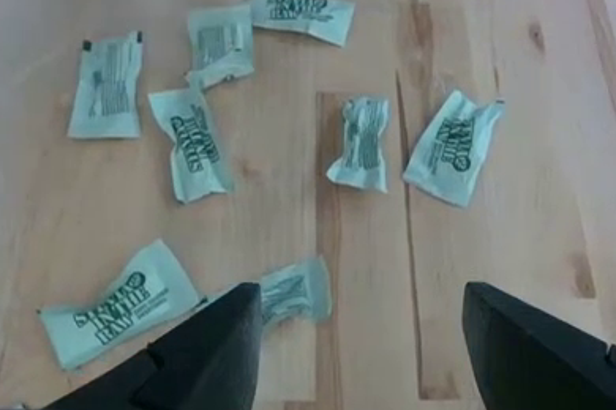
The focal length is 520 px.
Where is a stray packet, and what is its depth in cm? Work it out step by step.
Position in the image: (105, 115)
Endpoints: (77, 84), (136, 85)
Size in pixels = sqrt((136 - 77)^2 + (85 - 84)^2) = 59 px
Physical size ≈ 3.1 cm
Distance from the camera = focal length * physical size / size in pixels = 520 * 3.1 / 59 = 27.3 cm
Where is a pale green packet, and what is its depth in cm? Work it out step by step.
Position in the image: (449, 153)
Endpoints: (423, 132), (485, 155)
Size in pixels = sqrt((485 - 423)^2 + (155 - 132)^2) = 66 px
Physical size ≈ 3.3 cm
Distance from the camera = focal length * physical size / size in pixels = 520 * 3.3 / 66 = 26.0 cm
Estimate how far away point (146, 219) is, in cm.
23.8
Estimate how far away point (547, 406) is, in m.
0.075
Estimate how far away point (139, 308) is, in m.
0.222
